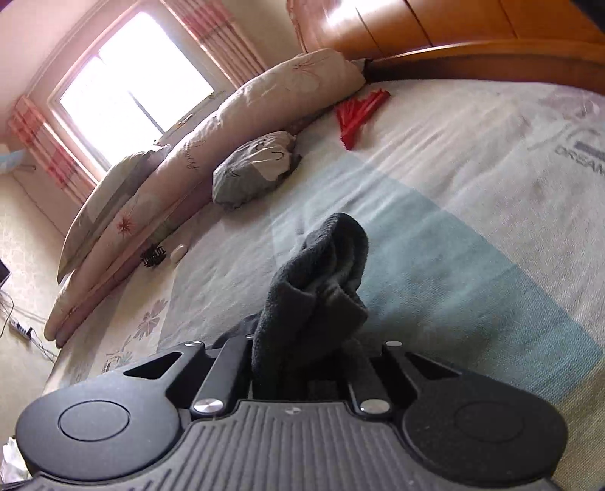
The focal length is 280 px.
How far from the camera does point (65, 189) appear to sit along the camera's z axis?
2085 mm

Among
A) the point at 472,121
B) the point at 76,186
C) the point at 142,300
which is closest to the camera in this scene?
the point at 472,121

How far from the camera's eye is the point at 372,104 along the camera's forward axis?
0.528 m

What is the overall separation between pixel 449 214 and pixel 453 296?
0.085 m

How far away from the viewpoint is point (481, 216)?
0.185 m

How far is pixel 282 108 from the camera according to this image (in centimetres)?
72.1

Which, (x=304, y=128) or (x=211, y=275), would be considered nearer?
(x=211, y=275)

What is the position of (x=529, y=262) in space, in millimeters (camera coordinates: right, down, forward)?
(152, 2, 134)

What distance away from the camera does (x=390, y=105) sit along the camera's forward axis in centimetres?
50.6

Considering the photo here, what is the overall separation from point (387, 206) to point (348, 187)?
0.101 m

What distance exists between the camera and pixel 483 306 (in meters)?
0.143

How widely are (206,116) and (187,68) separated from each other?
1.778ft

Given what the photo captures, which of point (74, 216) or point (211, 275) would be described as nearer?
point (211, 275)

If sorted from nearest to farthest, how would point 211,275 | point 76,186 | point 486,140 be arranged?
point 486,140, point 211,275, point 76,186

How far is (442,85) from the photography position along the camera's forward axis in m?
0.429

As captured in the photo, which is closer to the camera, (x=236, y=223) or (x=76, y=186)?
(x=236, y=223)

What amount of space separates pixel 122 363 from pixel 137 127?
2.563 meters

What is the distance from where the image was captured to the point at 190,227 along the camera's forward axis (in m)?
0.784

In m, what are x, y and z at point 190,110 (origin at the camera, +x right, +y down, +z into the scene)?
(-0.910, -1.331, 2.153)

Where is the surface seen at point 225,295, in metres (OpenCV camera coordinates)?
(-0.088, 0.047, 0.361)

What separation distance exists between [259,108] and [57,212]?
262.7cm

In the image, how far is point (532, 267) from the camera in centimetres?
13.1

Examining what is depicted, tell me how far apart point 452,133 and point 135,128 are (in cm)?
278.5
